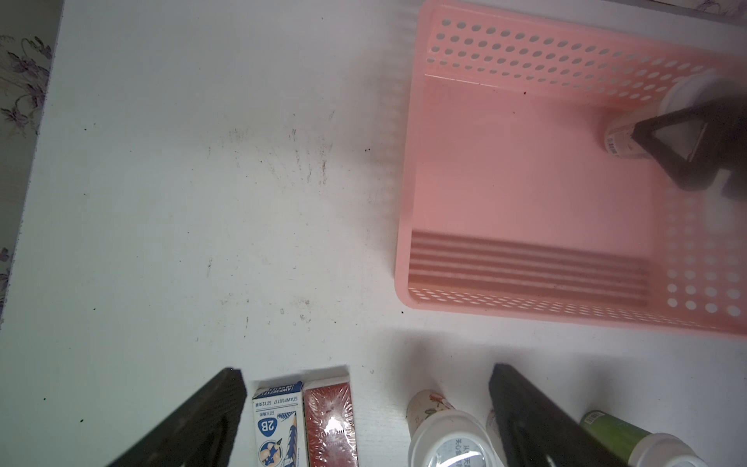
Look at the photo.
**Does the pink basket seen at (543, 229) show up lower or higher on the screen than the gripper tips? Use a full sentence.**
The pink basket seen at (543, 229) is higher in the photo.

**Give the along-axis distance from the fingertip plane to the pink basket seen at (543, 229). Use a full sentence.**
In the pointing direction, the distance still to close between the jaws and the pink basket is 213 mm.

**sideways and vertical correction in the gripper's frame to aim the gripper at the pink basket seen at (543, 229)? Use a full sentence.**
The sideways and vertical offset from the gripper's axis to the pink basket seen at (543, 229) is 205 mm to the right and 50 mm down.

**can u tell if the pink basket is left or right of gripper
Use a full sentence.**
To line up with the pink basket, the gripper must shift right.

